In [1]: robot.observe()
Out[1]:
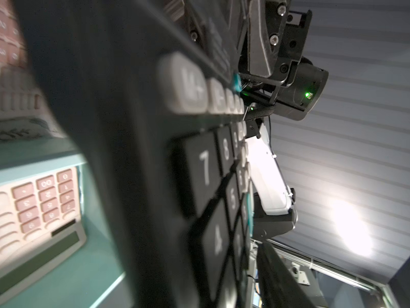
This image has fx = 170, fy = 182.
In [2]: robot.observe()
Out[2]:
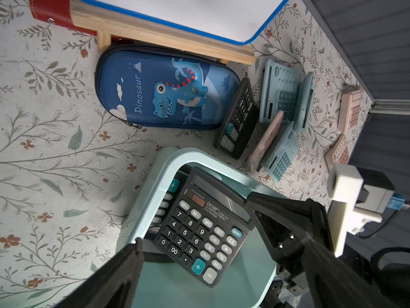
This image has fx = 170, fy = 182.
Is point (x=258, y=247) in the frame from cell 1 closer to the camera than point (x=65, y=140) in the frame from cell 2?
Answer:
yep
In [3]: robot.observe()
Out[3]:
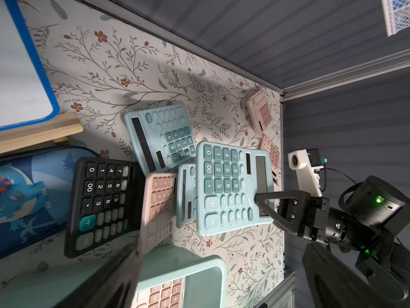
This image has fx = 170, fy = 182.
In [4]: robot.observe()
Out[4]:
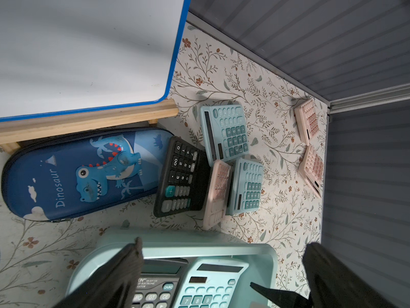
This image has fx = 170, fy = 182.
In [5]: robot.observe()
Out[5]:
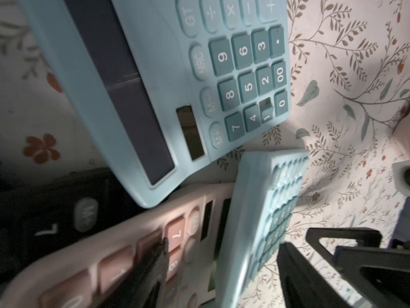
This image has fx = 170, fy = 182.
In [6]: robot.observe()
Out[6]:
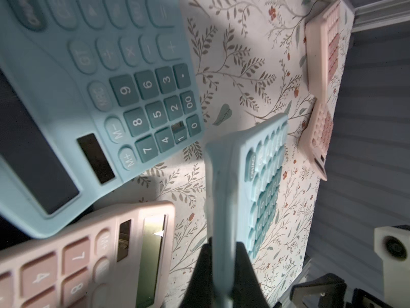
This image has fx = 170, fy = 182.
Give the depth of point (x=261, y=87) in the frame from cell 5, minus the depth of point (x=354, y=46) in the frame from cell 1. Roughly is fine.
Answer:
-36 centimetres
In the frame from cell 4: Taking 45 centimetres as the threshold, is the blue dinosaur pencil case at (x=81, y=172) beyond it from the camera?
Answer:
nope
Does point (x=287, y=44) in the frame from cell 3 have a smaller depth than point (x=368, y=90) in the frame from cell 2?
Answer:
yep
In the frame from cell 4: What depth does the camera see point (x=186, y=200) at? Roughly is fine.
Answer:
33 centimetres
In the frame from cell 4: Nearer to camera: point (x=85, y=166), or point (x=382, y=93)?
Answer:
point (x=85, y=166)
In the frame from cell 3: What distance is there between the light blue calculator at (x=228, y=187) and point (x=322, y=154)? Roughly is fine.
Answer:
57 centimetres
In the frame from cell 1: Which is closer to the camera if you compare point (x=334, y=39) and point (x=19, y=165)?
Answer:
point (x=19, y=165)
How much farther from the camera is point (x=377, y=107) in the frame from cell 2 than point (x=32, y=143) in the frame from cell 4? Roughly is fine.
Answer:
39 centimetres
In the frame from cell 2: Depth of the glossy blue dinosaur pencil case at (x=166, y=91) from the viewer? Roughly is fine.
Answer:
27 centimetres
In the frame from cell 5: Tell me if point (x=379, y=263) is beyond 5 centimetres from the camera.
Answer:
yep
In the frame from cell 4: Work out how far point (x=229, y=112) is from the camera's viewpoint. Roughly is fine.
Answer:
40 centimetres
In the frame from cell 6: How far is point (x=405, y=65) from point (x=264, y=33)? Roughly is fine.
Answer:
42 centimetres
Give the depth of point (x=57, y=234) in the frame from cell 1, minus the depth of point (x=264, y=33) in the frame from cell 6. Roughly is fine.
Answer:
7 centimetres
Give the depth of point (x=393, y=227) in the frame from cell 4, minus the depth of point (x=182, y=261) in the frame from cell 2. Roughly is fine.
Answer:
24 centimetres
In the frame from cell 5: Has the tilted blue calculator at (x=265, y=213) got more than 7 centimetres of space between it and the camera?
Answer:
yep
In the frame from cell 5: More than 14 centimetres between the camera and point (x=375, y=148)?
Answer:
yep
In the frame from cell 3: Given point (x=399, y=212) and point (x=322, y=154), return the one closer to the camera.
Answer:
point (x=399, y=212)
